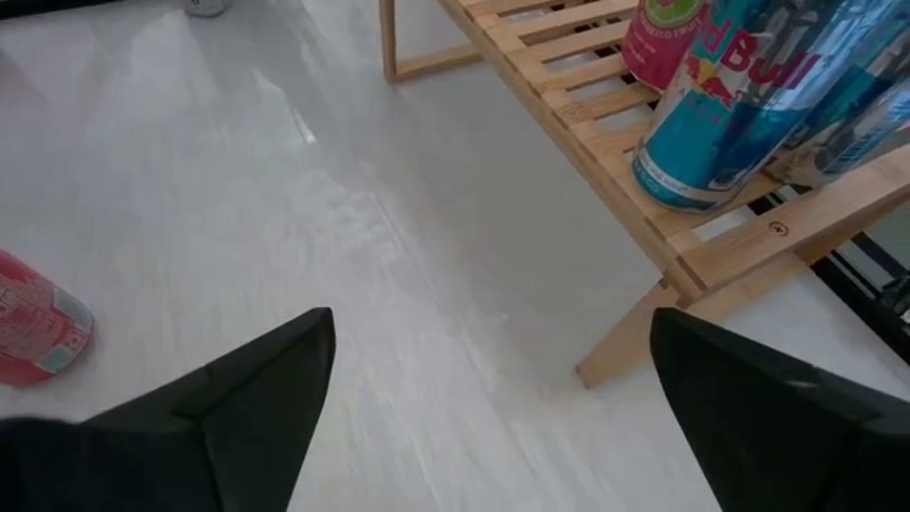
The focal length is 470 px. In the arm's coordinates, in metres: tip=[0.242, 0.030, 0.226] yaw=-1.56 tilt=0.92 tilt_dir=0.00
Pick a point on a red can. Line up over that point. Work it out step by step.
Red can: at (46, 319)
Spot straight below the gripper: (463, 471)
Offset right in the image ≈ -0.268 m
Offset up in the image ≈ 0.079 m
Image right, in the arm's axes = (cos(yaw), sin(yaw)) = (cos(-1.56), sin(-1.56)) = (0.011, -1.000)
Image up, in the arm's axes = (-sin(yaw), cos(yaw)) = (1.000, 0.011)
Move = offset right × image right + offset up × image up = -0.268 × (0.011, -1.000) + 0.079 × (1.000, 0.011) = (0.076, 0.269) m
New position = tip + move = (0.242, 0.030) + (0.076, 0.269) = (0.318, 0.299) m
Length of the move = √(0.076² + 0.269²) = 0.280 m
Already lined up (within 0.02 m)? 0.280 ≥ 0.02, so no
